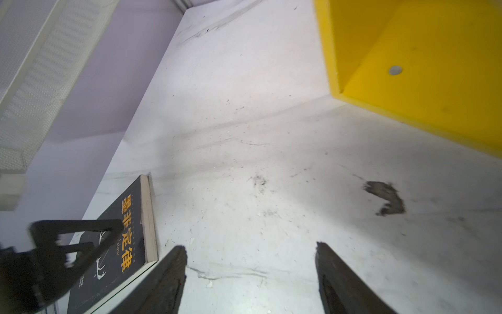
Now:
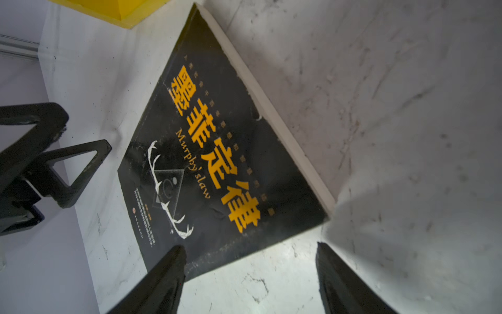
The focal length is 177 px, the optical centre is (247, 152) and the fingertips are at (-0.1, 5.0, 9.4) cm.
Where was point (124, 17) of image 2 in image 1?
[346, 95]
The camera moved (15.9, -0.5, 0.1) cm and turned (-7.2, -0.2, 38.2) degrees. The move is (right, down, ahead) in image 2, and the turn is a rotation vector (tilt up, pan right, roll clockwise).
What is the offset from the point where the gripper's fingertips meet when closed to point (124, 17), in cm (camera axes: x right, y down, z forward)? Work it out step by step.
Same point in image 1: (346, 95)
Lens distortion: small
Without the rotation = (346, 95) rotated by (7.2, 0.2, -38.2) degrees = (286, 16)
Parallax in x = 286 − 124 = 162 px
Pixels from centre = 286 − 247 = 39 px
Depth = (focal length × move right − pixels from centre × move ahead) / parallax = (177 × 15.9 − 39 × 0.1) / 162 = (2814.3 − 3.9) / 162 = 2810.4 / 162 = 17.3 cm
Right of the camera ≈ -12.1 cm
Down from the camera ≈ -12.5 cm
From the fingertips = (right, down, depth) − fingertips = (-12.1, -12.5, 17.3) − (-0.1, 5.0, 9.4) = (-12.0, -17.5, 7.9) cm
Between the fingers? no
